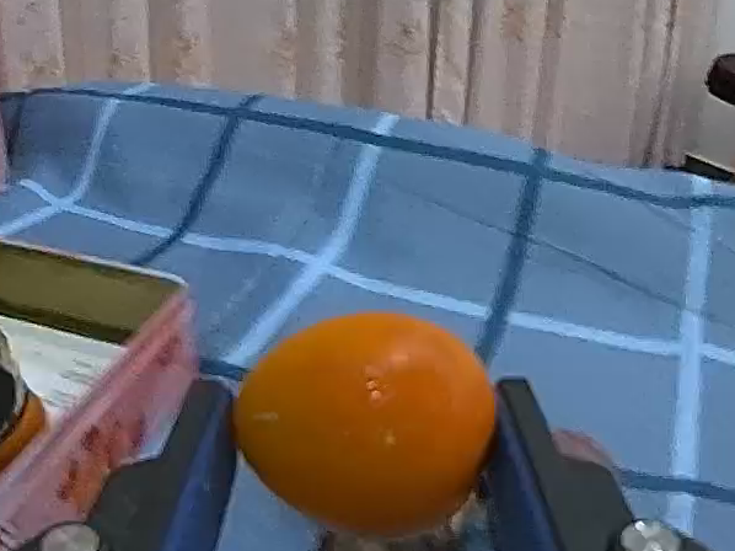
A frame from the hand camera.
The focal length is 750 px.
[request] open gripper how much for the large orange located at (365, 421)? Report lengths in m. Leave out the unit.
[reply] 0.036
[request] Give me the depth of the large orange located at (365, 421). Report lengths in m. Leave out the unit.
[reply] 0.098
